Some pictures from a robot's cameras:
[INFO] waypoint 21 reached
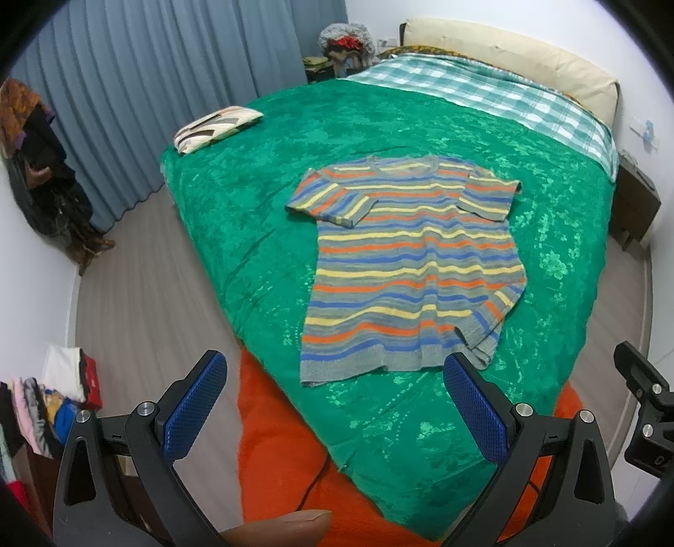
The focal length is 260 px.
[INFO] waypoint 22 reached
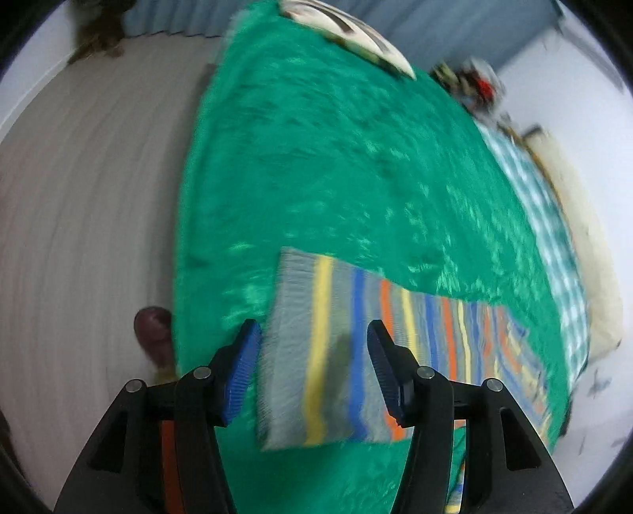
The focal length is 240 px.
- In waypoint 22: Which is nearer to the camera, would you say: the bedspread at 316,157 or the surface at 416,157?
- the bedspread at 316,157
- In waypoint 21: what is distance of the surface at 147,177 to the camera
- 64.5 in
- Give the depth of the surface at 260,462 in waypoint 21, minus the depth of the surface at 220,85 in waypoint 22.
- 4.7 in
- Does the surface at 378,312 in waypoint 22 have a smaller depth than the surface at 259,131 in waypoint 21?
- yes
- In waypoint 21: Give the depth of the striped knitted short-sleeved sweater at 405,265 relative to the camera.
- 15.2 in
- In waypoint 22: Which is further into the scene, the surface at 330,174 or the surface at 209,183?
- the surface at 330,174
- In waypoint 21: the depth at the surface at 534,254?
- 13.5 in
